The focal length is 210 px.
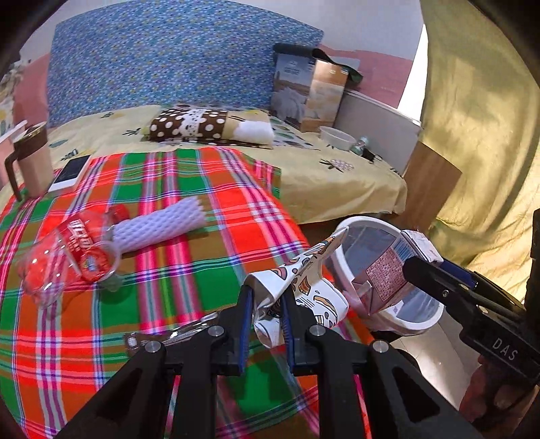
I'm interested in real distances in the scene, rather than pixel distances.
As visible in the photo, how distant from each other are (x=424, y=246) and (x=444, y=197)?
100.5 cm

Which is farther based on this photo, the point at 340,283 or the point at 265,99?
the point at 265,99

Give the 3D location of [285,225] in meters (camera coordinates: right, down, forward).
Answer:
(0.023, -0.016, 0.289)

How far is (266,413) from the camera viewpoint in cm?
11.9

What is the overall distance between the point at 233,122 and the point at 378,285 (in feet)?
2.363

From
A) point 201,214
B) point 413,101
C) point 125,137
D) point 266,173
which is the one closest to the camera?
point 201,214

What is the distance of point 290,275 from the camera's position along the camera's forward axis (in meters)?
0.113

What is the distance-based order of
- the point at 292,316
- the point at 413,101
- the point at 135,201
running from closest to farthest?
the point at 292,316, the point at 135,201, the point at 413,101

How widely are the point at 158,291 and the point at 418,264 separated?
0.727 feet

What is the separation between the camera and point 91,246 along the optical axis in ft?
0.473

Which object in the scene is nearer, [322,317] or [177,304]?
[322,317]

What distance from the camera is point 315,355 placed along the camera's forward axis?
0.067 meters

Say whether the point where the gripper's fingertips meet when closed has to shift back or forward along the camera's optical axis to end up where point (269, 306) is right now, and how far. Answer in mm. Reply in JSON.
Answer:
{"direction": "back", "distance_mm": 26}

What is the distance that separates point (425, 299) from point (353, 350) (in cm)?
35.8

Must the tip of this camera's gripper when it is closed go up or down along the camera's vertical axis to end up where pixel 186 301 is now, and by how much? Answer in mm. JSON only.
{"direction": "down", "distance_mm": 26}

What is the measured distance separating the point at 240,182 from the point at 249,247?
0.141 m

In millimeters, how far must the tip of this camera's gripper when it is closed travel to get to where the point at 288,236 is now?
151

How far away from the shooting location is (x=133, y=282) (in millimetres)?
177

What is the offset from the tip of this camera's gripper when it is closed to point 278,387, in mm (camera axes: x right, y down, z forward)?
(8, 89, 7)

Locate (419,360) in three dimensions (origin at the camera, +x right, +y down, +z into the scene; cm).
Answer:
(71.6, 58.6, 65.6)

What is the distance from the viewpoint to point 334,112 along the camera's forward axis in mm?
1171

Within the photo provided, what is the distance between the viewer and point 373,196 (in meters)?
0.830

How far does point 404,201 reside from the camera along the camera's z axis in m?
0.940

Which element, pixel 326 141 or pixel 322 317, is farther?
pixel 326 141

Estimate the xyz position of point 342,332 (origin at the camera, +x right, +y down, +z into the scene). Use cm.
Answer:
(7.6, 9.8, 18.9)

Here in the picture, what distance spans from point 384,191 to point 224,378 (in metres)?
0.960

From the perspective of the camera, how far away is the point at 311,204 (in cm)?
71.6
